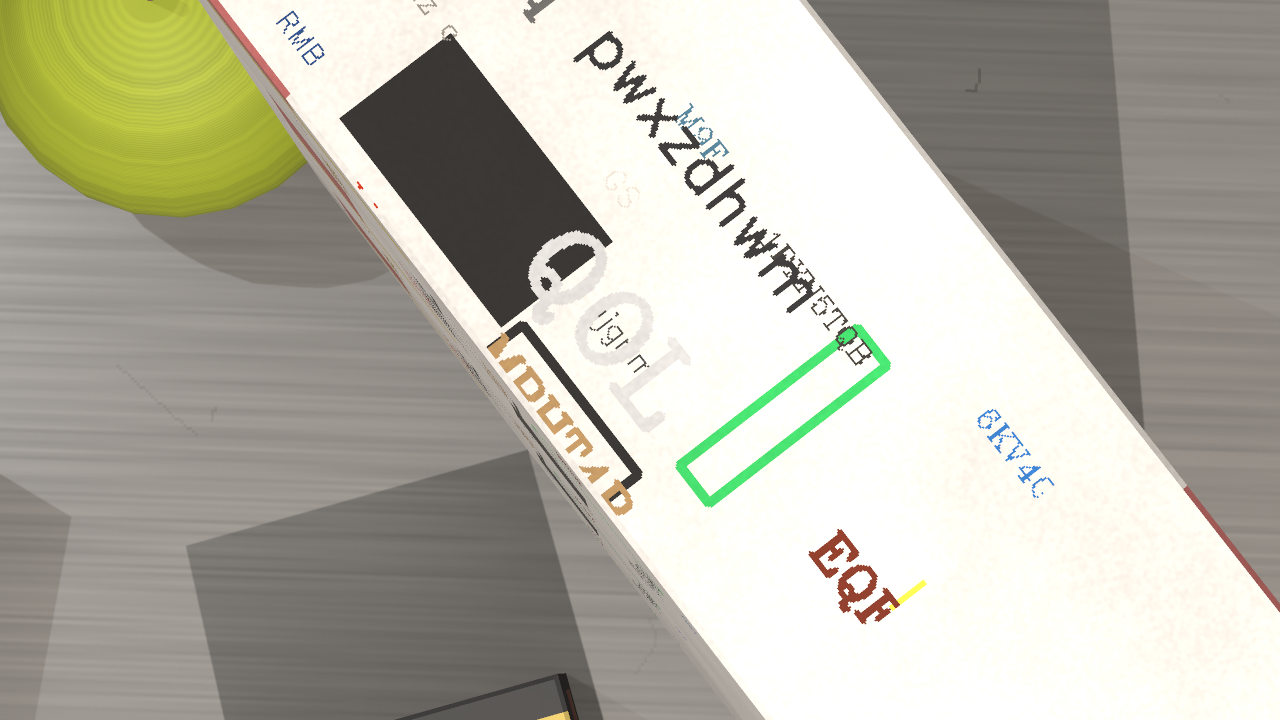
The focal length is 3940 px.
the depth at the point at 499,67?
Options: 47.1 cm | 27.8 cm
47.1 cm
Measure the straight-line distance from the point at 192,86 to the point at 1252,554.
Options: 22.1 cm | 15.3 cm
22.1 cm
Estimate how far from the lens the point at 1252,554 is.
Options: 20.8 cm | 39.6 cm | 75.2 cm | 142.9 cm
75.2 cm
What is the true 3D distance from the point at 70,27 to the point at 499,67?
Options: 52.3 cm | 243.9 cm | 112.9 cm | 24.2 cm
24.2 cm
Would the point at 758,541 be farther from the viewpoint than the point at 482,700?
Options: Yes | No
No
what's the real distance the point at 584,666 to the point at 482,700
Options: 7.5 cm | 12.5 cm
7.5 cm
